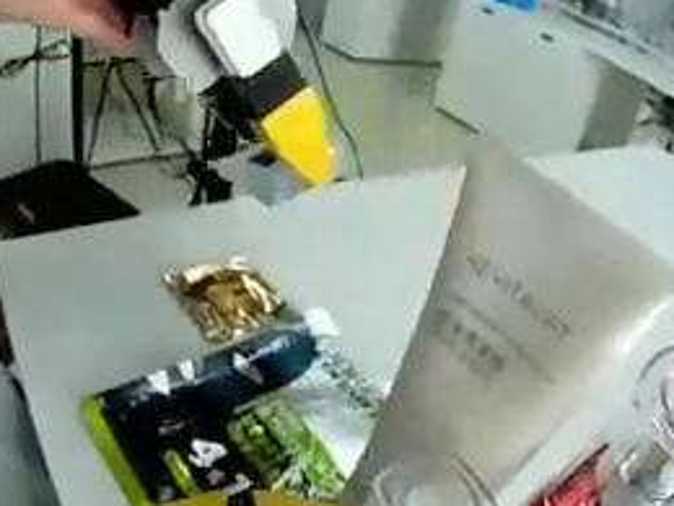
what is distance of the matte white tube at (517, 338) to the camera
about 5.0 inches

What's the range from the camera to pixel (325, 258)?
about 15.8 inches

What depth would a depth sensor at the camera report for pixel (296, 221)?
about 17.0 inches

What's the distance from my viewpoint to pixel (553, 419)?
about 4.8 inches

